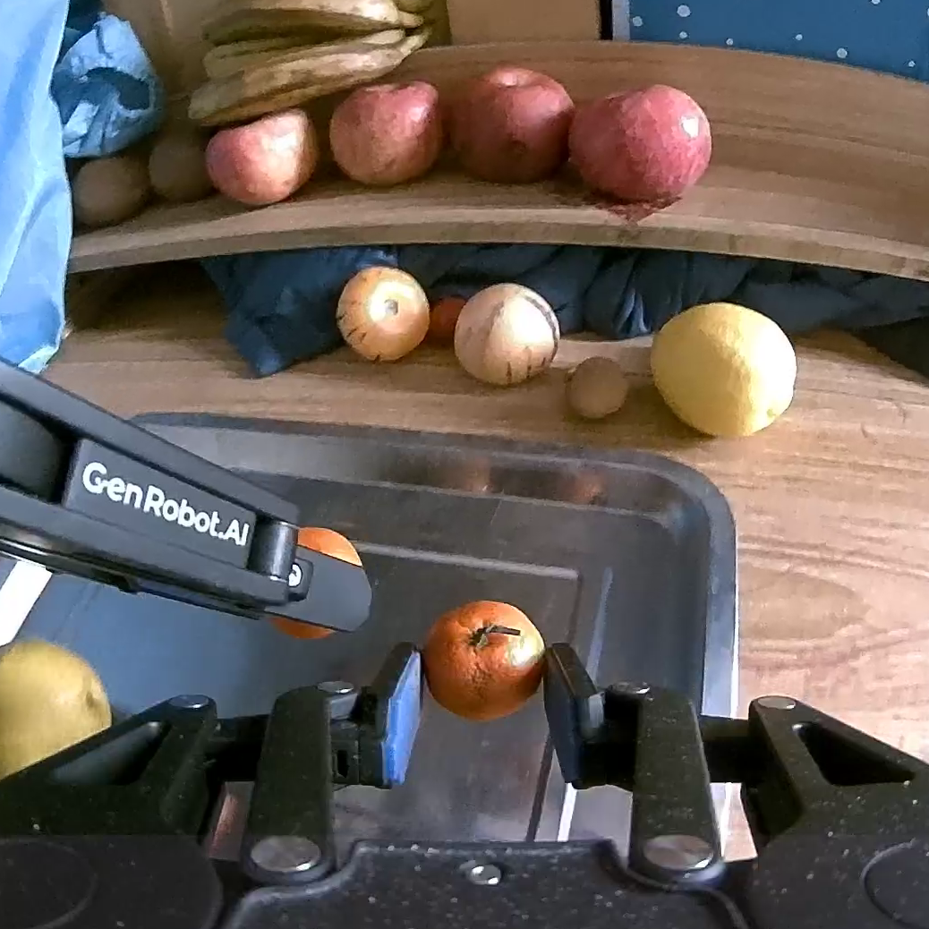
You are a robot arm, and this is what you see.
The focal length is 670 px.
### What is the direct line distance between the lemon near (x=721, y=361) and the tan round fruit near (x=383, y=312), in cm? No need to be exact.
Somewhere around 16 cm.

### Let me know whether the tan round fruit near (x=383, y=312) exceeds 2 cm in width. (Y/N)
Y

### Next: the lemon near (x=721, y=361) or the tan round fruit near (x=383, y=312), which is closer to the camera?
The lemon is nearer.

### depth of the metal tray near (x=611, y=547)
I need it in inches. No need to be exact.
Close to 10 in.

